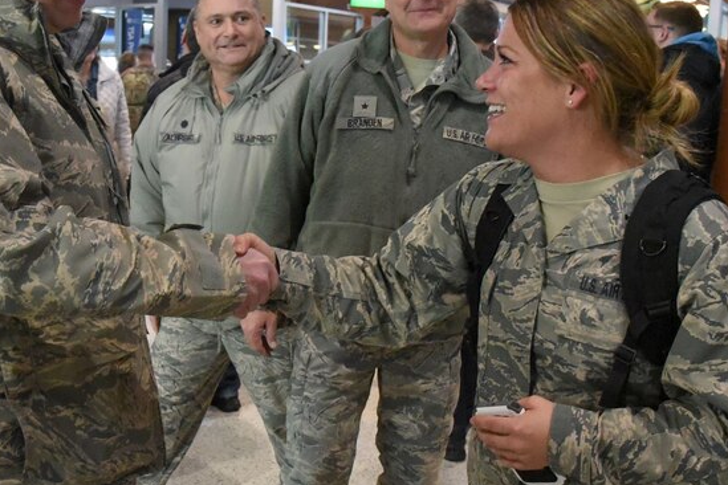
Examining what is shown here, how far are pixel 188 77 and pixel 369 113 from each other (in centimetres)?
92

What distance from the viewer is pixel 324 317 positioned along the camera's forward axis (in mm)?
1589

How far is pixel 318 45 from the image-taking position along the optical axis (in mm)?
15173

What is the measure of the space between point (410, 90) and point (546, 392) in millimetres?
1121

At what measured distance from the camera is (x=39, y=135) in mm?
1377

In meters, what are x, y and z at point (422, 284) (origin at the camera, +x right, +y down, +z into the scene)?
(0.10, 0.07, 1.60)

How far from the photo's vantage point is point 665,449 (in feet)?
4.09

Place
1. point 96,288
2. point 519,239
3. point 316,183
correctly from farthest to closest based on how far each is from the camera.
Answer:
point 316,183 → point 519,239 → point 96,288

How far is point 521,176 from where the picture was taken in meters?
1.54

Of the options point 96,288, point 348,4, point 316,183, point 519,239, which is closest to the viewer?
point 96,288

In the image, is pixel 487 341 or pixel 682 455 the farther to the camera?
pixel 487 341

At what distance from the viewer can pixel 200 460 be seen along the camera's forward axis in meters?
3.69

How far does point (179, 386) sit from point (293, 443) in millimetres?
529

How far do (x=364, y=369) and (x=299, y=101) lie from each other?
0.71 metres

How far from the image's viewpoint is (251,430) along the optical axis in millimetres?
4071

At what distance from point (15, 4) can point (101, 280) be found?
472 millimetres

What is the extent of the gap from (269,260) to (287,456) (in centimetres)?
108

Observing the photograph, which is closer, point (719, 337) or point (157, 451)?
point (719, 337)

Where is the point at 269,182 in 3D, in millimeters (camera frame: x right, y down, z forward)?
(-252, -161, 2454)

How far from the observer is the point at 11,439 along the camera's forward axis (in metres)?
1.37

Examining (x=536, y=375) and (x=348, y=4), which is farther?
(x=348, y=4)

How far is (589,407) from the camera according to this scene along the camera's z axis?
139 centimetres

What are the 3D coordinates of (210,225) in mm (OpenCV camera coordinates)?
(-487, -52, 2890)
